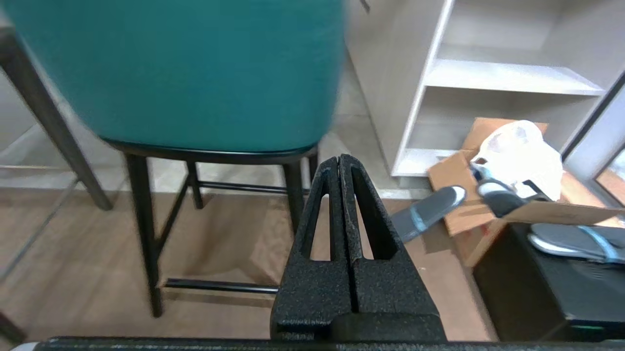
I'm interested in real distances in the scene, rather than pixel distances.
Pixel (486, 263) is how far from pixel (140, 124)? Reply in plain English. The estimated distance from pixel (486, 263) to pixel (140, 124) is 91.7 centimetres.
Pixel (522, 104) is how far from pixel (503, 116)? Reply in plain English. The estimated distance from pixel (522, 104) to pixel (503, 116) is 12.5 centimetres.
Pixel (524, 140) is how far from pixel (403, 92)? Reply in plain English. The estimated distance from pixel (524, 140) to pixel (403, 92) is 37.9 centimetres.
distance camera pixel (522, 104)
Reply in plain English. The camera is separated from pixel (522, 104) by 125.7 centimetres.
